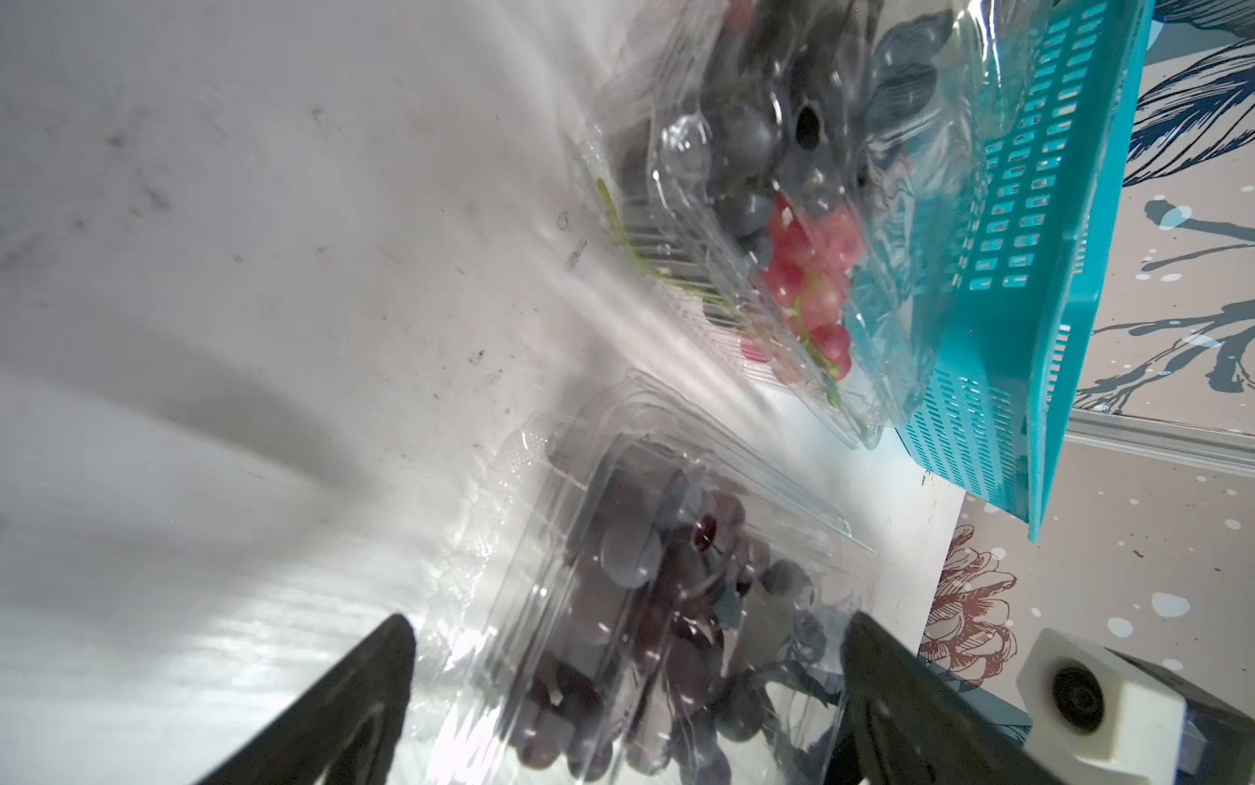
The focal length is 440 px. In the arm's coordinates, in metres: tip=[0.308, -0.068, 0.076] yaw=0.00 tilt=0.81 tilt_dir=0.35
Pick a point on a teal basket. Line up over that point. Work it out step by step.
Teal basket: pixel (982, 434)
Where the gripper would land: (488, 524)
Gap right in the image ≈ 0.298 m
Gap up in the image ≈ -0.023 m, after correcting for the viewing angle (in raw pixels, the point is above the landing spot)
Image right, in the arm's axes = (cos(yaw), sin(yaw)) = (cos(0.00), sin(0.00)) = (1.000, 0.000)
Image up, in the arm's axes = (-sin(yaw), cos(yaw)) = (0.000, 1.000)
Move = gap right × image right + gap up × image up = 0.298 × (1.000, 0.000) + (-0.023) × (0.000, 1.000) = (0.298, -0.023) m
Goal = tip + move = (0.308, -0.068) + (0.298, -0.023) = (0.606, -0.091) m
Distance to move = √(0.298² + (-0.023)²) = 0.299 m
Lined up already (within 0.02 m)? 0.299 ≥ 0.02, so no
